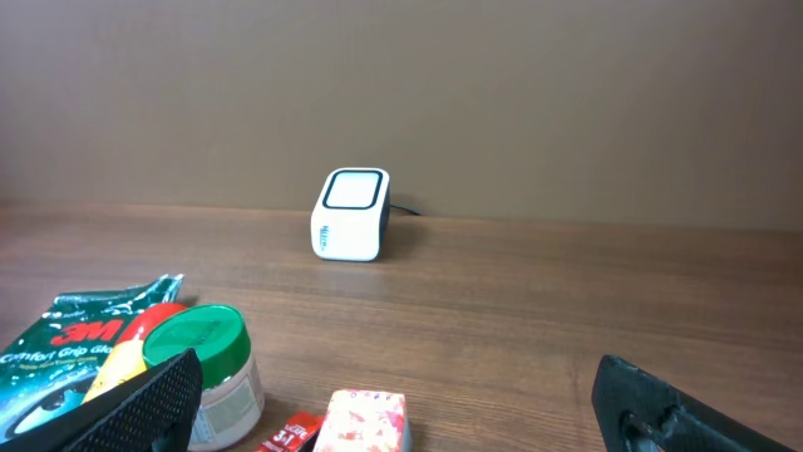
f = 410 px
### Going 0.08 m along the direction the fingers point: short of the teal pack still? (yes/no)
yes

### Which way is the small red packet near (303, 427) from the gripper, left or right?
left

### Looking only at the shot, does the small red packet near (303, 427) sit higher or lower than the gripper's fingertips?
lower

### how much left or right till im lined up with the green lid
left 0.134 m

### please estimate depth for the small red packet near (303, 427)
0.286 m

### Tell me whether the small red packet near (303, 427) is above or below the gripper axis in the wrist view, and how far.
down 0.178 m

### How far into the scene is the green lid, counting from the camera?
0.280 m

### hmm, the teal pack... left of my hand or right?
left

